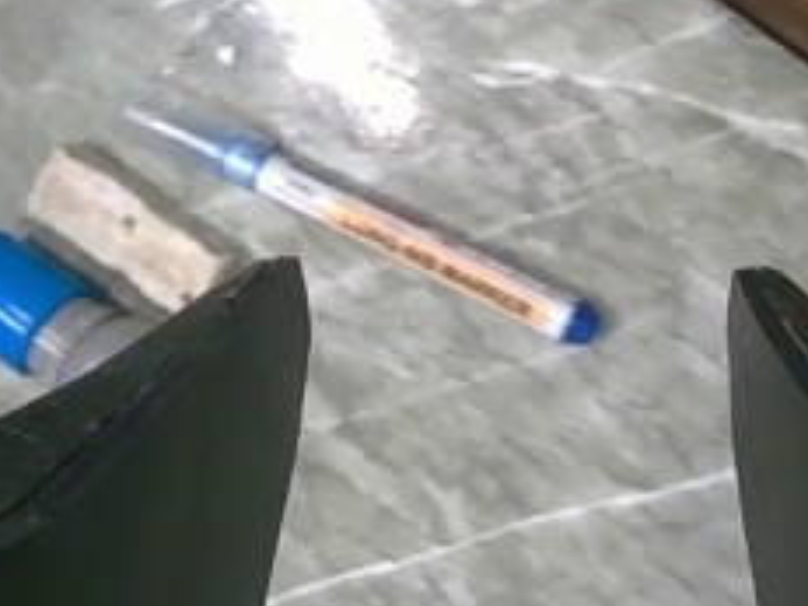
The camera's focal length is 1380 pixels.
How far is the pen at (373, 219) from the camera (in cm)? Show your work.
Real size ≈ 13.1 cm
Edges: (147, 109), (600, 330)
Size in pixels = √((600 − 147)² + (330 − 109)²) = 504 px
Distance = focal length × real size / size in pixels = 1380 × 13.1 / 504 = 35.9 cm
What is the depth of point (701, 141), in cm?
33.0
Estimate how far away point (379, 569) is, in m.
0.361
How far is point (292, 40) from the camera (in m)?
0.350
